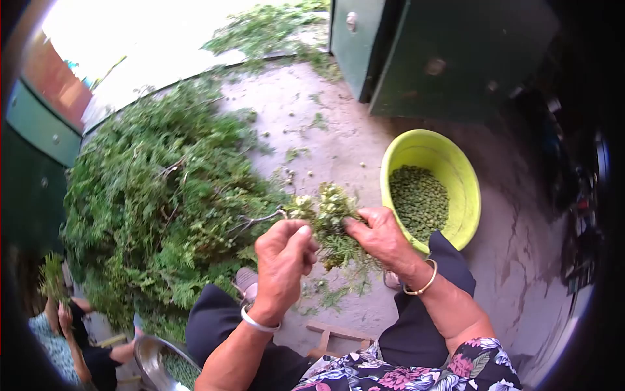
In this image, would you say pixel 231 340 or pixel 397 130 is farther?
pixel 397 130

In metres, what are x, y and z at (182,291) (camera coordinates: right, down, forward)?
(-0.362, 0.308, 0.457)

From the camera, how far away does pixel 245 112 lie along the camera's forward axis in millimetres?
824

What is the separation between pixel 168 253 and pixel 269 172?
0.48m

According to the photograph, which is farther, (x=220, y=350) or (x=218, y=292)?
(x=218, y=292)

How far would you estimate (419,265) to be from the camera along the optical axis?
22.1 cm

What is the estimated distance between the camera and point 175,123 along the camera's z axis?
2.212 feet

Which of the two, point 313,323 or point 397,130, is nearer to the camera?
point 313,323

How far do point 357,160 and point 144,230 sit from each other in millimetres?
880

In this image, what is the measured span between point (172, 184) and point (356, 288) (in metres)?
0.77

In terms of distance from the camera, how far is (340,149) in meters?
0.81

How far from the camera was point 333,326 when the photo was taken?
58.9cm

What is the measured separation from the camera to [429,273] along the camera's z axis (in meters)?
0.22

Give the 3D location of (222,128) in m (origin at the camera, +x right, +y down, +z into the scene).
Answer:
(-0.319, -0.231, 0.714)

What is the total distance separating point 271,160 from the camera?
2.585 feet

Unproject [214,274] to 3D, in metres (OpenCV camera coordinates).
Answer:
(-0.302, 0.292, 0.585)

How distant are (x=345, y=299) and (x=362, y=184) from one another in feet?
1.47

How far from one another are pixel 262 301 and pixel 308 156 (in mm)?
650

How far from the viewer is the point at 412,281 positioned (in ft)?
0.74

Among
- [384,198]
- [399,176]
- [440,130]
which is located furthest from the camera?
[440,130]

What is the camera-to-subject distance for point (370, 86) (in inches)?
26.87

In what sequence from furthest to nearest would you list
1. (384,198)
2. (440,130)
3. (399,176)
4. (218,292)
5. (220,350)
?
(440,130), (399,176), (384,198), (218,292), (220,350)

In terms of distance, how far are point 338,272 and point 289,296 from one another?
0.50m
